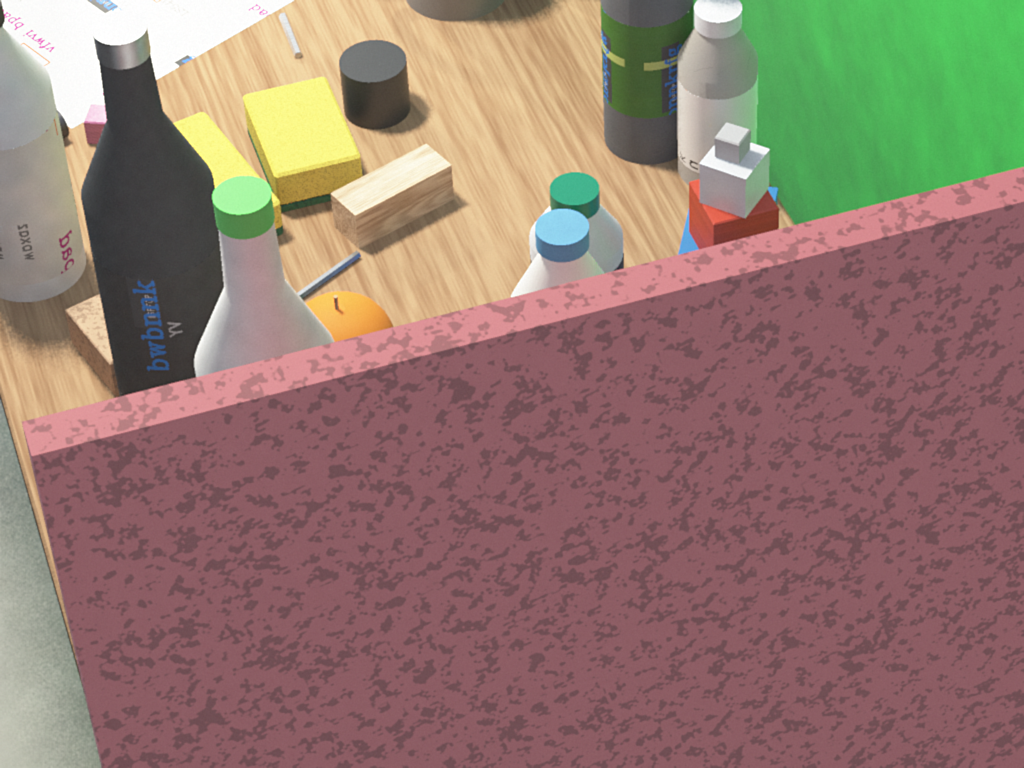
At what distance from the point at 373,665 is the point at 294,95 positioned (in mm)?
748

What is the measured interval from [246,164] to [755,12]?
2.540ft

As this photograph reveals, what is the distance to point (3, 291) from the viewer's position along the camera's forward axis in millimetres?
1871

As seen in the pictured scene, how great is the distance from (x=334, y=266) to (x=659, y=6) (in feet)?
0.872

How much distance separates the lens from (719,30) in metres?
1.838

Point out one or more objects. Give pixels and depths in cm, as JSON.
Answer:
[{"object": "cylinder", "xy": [374, 84], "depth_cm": 195.3}]

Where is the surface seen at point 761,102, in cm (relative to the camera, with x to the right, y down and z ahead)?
(22.3, -25.2, 261.1)

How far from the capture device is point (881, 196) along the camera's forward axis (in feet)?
7.749

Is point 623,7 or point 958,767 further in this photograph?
point 623,7

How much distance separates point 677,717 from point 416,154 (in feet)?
2.074

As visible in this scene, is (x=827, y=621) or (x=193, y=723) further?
(x=827, y=621)

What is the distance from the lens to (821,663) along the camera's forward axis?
1.388 m

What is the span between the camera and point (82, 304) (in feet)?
5.991

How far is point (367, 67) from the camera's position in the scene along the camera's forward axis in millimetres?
1963

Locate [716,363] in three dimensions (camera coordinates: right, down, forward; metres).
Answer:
(0.086, -0.009, 1.224)

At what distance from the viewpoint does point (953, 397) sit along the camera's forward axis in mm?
1287

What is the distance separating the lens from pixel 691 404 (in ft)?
4.055
